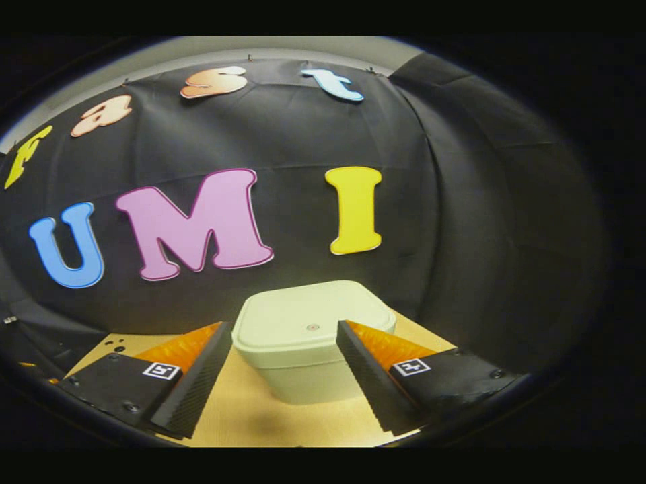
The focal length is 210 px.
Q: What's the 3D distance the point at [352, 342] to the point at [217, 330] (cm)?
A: around 9.1 centimetres
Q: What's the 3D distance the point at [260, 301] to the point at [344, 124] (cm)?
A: around 54.9 centimetres
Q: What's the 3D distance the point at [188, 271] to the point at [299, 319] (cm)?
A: around 36.6 centimetres
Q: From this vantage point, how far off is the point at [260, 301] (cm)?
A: around 31.5 centimetres
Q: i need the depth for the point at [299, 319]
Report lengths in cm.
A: around 24.5 centimetres
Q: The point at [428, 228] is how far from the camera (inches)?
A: around 28.9 inches
